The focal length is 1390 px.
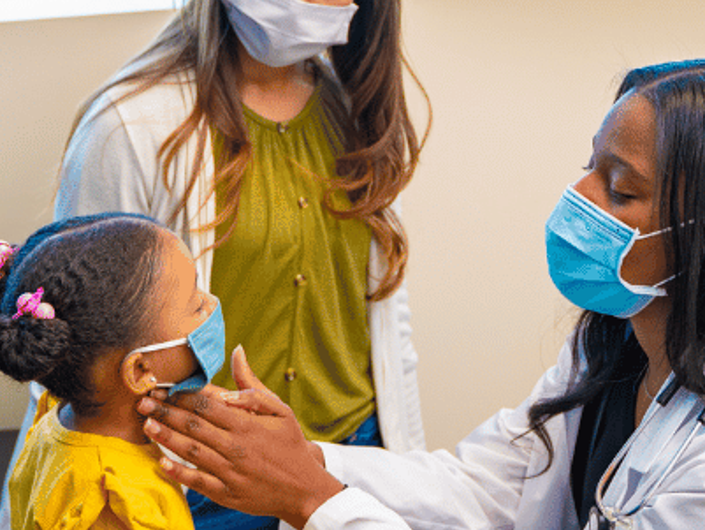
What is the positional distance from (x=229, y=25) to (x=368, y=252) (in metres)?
0.35

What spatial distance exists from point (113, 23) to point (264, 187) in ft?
2.01

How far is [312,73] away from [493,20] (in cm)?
63

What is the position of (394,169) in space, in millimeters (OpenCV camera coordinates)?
(58, -130, 1906)

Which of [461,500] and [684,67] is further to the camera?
[461,500]

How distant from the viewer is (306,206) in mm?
1839

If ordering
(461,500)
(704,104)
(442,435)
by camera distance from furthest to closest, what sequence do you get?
(442,435) > (461,500) > (704,104)

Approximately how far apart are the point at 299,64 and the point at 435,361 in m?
0.88

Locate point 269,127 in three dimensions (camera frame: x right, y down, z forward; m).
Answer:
(-0.11, -0.18, 1.85)

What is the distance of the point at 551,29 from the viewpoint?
8.26 ft

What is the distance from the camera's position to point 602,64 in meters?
2.56

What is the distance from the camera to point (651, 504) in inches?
52.2

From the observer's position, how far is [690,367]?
1352mm

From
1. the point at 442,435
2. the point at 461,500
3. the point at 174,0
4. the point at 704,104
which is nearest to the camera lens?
the point at 704,104

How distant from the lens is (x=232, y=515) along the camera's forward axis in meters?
1.72

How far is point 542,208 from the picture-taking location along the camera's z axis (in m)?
2.61

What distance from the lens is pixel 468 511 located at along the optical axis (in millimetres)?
1671

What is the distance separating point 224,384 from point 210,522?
0.19 m

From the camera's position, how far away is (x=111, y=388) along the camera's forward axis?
1.40 metres

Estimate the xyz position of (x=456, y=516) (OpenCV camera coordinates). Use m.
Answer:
(0.12, 0.30, 1.66)

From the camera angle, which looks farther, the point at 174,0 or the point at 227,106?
the point at 174,0

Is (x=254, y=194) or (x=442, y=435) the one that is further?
(x=442, y=435)

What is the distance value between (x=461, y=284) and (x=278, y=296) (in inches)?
33.6
